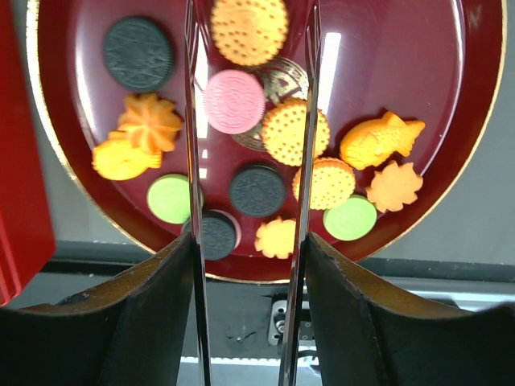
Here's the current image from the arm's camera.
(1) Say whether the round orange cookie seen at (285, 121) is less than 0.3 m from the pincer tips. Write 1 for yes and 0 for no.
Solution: 1
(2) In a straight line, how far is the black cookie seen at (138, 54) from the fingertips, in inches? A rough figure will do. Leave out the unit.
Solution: 6
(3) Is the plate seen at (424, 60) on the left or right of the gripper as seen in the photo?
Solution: right
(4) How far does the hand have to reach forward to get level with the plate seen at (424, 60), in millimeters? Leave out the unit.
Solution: 132
